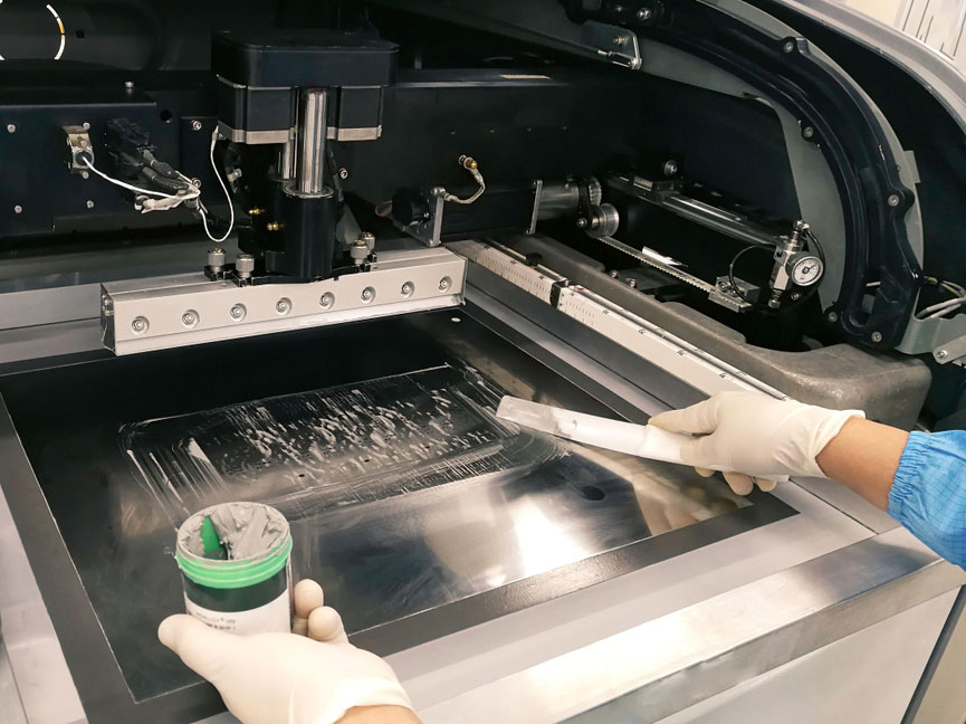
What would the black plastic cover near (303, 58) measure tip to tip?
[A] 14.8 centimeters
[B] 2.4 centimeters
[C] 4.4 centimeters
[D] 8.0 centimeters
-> A
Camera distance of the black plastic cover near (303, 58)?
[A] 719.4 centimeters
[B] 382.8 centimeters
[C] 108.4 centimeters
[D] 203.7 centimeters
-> C
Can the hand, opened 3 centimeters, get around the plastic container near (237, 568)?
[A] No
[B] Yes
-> A
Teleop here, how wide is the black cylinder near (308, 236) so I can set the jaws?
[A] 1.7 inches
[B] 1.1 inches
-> A
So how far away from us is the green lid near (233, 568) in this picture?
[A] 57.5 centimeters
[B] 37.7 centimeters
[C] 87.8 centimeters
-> C
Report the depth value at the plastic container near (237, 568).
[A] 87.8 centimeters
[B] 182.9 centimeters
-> A
